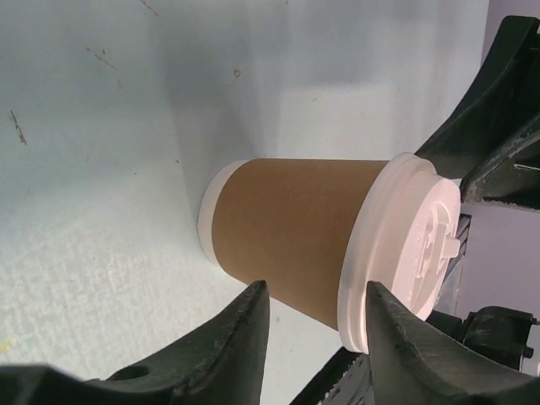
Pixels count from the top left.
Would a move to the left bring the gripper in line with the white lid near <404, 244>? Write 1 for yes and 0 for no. 0
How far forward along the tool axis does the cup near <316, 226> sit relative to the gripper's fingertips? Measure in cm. approx. 3 cm
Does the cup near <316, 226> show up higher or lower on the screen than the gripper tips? higher
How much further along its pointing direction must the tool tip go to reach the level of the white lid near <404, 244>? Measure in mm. approx. 15 mm
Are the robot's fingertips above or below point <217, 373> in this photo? above
